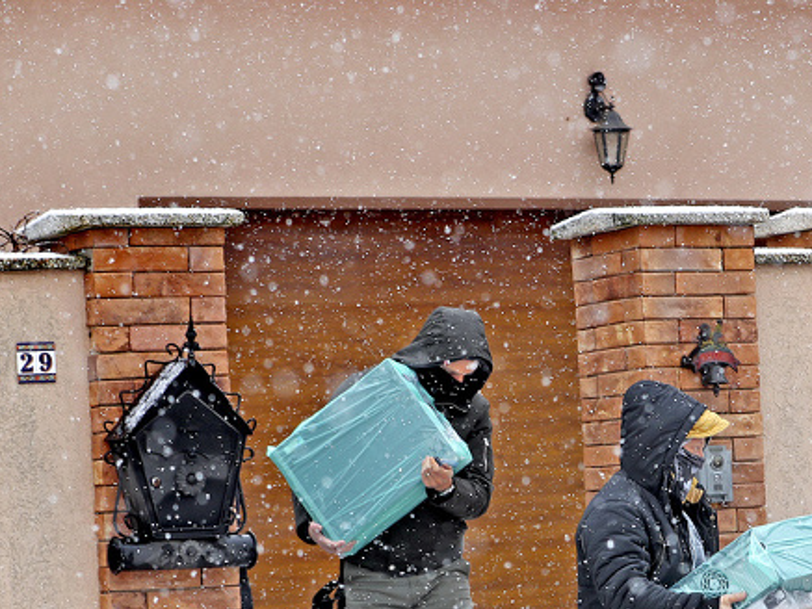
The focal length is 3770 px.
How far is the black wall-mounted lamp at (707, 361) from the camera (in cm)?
1287.5
